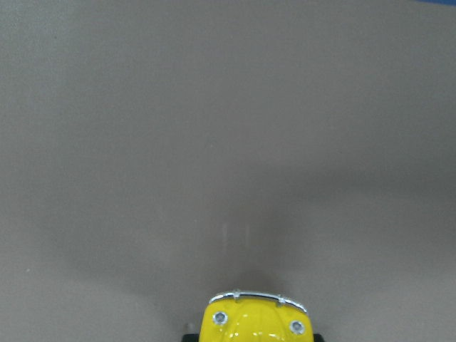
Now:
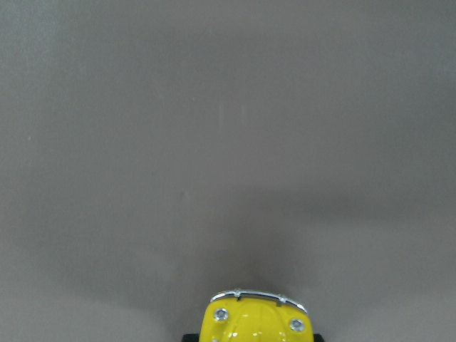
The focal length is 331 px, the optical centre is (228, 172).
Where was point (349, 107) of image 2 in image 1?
[356, 227]
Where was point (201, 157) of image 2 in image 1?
[203, 288]
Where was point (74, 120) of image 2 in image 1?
[71, 252]
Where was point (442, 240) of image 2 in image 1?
out of view
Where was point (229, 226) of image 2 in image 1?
out of view
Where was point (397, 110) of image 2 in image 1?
[405, 228]
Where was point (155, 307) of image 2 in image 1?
out of view
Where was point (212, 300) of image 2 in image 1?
moved
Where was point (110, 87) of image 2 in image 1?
[108, 215]
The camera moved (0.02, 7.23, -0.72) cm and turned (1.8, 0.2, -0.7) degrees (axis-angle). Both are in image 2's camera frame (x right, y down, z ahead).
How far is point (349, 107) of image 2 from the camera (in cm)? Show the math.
Match in image 1: (356, 227)
Lens distortion: small
With the camera's turn undone = (356, 227) rotated by (-1.8, -0.2, 0.7) degrees = (355, 239)
Disparity in y = 239 - 107 = 132 px
Pixels from centre = 239 - 172 = 67 px
Depth = (focal length · move down - pixels from centre · move ahead) / disparity = (331 · 7.23 - 67 · (-0.72)) / 132 = (2393.13 - (-48.24)) / 132 = 2441.37 / 132 = 18.5 cm
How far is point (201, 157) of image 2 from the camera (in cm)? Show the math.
Match in image 1: (203, 288)
Lens distortion: small
With the camera's turn undone = (203, 288) rotated by (-1.8, -0.2, 0.7) degrees = (200, 300)
Disparity in y = 300 - 157 = 143 px
Pixels from centre = 300 - 172 = 128 px
Depth = (focal length · move down - pixels from centre · move ahead) / disparity = (331 · 7.23 - 128 · (-0.72)) / 143 = (2393.13 - (-92.16)) / 143 = 2485.29 / 143 = 17.4 cm
